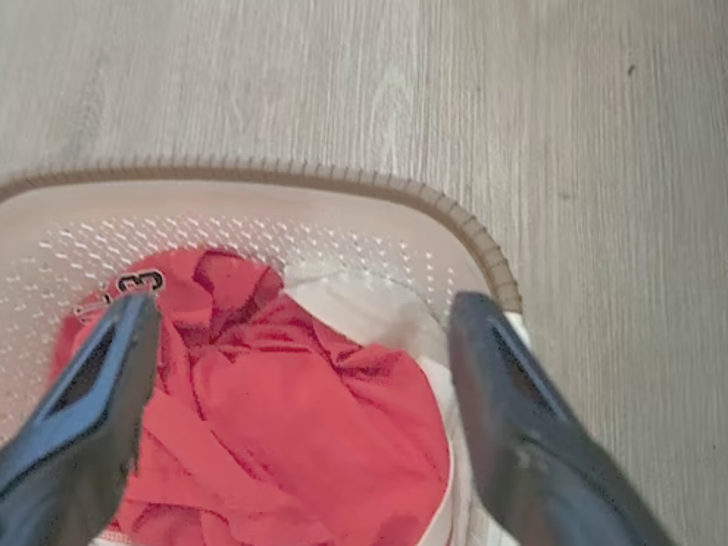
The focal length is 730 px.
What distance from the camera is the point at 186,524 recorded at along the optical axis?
38.2 centimetres

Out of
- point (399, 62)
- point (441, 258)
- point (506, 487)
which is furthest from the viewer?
point (399, 62)

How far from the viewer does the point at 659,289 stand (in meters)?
0.435

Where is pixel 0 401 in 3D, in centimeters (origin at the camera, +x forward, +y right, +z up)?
(39.5, -20.2, -7.2)

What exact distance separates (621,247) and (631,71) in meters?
0.117

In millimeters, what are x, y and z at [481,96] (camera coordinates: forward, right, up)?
(481, 78, 117)

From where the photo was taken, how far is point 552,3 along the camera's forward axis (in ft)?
1.600

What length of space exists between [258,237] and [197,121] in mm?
166

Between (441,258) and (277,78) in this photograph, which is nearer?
(441,258)

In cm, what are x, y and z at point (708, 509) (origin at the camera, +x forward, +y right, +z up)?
(40.5, 17.6, -12.1)

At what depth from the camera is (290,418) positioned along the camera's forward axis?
1.244ft

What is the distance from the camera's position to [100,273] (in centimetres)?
42.1

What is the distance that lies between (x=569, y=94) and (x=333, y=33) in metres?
0.170

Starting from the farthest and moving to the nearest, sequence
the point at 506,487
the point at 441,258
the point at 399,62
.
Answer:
the point at 399,62, the point at 441,258, the point at 506,487

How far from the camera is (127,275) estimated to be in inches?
16.71

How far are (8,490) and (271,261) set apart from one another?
336 millimetres

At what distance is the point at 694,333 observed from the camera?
426 mm

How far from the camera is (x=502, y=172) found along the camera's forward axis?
0.466 metres

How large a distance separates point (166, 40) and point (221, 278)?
0.237 metres

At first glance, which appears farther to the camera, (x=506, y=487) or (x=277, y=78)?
(x=277, y=78)

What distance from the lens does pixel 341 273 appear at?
399 mm

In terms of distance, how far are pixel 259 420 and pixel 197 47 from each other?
0.980 ft
